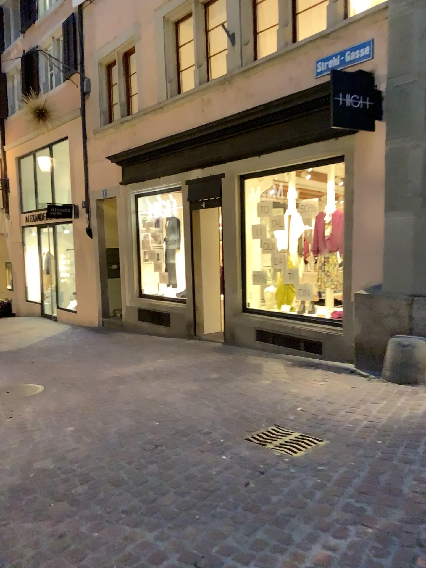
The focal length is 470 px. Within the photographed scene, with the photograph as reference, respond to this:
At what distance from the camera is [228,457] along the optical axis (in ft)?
10.2

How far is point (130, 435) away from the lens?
369 cm

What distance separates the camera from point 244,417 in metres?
3.92

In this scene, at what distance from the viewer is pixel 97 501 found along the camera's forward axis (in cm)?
260

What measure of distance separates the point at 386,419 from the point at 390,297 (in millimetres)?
1496

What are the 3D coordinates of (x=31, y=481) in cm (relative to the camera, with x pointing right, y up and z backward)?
(-112, -126, -291)

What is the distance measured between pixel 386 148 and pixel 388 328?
1806 mm

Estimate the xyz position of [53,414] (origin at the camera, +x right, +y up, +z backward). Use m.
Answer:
(-1.45, -1.25, -4.31)

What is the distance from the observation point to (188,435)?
3598 mm

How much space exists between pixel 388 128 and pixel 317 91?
2.76 ft

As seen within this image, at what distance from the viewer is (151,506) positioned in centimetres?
253

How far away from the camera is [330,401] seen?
13.5 feet

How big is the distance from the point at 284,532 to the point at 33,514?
51.9 inches

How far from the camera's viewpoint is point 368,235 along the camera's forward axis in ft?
16.1

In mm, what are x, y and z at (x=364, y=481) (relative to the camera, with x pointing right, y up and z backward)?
(860, -1154, -2670)

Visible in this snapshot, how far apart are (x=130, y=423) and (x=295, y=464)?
1.56m

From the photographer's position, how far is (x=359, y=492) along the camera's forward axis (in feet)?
8.36
